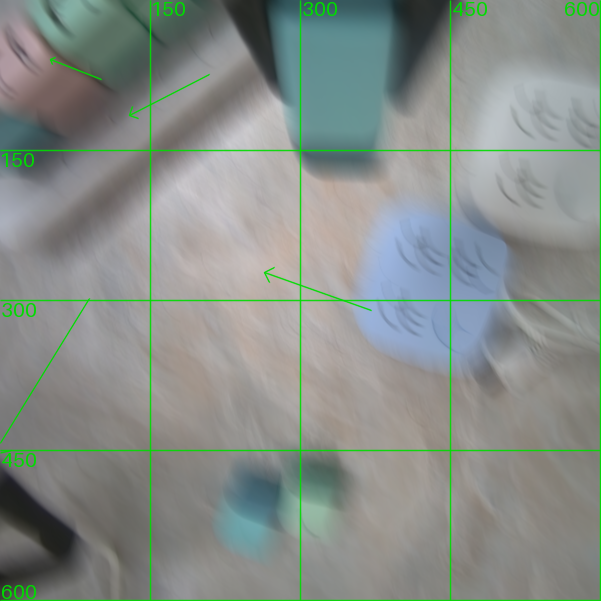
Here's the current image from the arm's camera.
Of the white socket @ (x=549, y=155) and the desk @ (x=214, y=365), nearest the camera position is the white socket.
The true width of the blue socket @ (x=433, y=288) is 99 mm.
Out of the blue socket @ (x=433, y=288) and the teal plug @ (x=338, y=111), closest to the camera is the teal plug.
